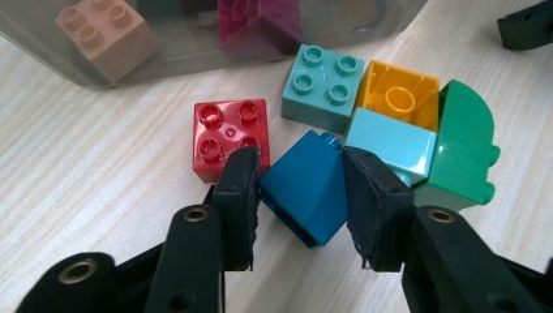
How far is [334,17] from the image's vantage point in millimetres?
130

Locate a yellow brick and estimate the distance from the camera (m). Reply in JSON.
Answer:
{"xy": [397, 94], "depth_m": 0.127}

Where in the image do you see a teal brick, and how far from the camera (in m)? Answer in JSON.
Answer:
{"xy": [322, 88], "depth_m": 0.129}

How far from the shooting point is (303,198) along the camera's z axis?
9.2 centimetres

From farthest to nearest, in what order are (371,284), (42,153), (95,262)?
(42,153) > (371,284) > (95,262)

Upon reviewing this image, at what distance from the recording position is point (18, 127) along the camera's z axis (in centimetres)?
14.2

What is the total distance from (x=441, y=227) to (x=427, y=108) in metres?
0.07

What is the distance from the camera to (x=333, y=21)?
0.13 m

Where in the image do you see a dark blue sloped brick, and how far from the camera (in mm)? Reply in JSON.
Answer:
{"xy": [307, 189], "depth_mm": 94}

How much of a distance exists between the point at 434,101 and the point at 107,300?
0.13 meters

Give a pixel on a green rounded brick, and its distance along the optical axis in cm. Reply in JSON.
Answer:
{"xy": [467, 153], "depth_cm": 10.4}

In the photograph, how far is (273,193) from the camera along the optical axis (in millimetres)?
93

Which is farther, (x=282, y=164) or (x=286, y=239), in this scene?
(x=286, y=239)

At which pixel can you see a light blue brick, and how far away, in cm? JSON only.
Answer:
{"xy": [390, 142], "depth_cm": 10.6}

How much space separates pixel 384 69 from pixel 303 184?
0.07m

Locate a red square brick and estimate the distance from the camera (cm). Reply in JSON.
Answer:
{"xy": [224, 133], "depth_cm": 12.1}

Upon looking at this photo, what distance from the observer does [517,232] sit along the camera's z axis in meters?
0.12

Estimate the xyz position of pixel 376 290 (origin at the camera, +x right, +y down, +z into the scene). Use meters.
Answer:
(0.041, 0.055, 0.116)

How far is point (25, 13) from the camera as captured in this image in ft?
0.33

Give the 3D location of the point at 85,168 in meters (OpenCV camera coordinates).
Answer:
(-0.091, 0.006, 0.135)

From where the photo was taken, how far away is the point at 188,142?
0.14 meters

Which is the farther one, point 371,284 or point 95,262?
point 371,284

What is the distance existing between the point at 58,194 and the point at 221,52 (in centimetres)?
10.1
